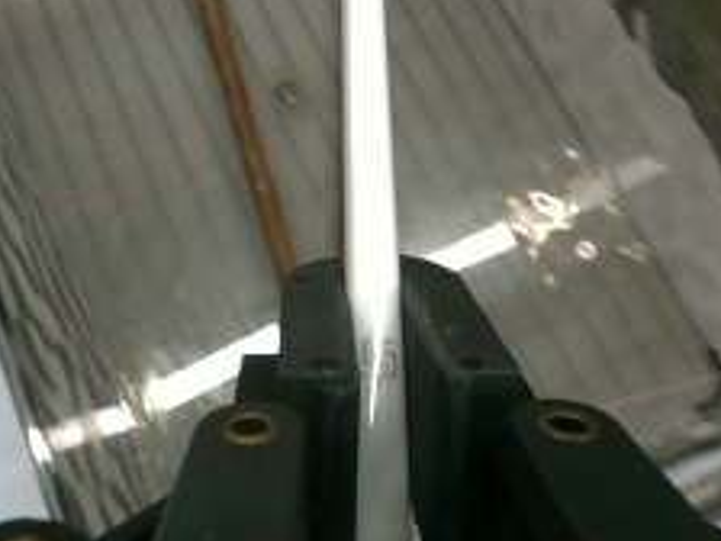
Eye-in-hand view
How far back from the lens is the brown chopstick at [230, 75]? It's roughly 20.1 centimetres from the lens.
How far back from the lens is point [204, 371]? Somewhere near 17.8 centimetres.
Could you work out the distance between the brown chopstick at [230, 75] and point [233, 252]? It's about 5.4 centimetres.
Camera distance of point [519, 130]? 20.7 centimetres from the camera.
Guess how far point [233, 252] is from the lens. Approximately 18.8 centimetres.
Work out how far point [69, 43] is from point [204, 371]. Somewhere around 10.8 centimetres.
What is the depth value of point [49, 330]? I'd say 12.9 centimetres.
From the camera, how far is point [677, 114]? Point [677, 114] sits about 17.3 centimetres away.
